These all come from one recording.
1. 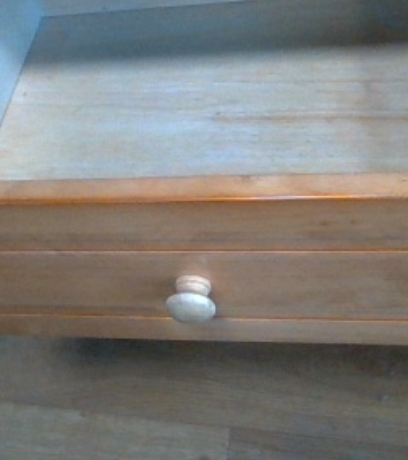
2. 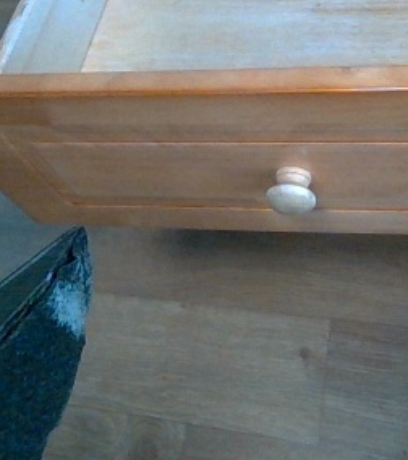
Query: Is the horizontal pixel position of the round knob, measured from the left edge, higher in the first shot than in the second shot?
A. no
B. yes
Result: A
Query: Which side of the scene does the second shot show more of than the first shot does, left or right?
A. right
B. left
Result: B
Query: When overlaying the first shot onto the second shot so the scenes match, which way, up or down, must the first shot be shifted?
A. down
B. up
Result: B
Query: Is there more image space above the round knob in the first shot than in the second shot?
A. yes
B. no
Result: A
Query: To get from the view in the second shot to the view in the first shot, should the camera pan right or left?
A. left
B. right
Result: B
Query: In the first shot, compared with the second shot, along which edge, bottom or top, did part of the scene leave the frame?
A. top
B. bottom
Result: B
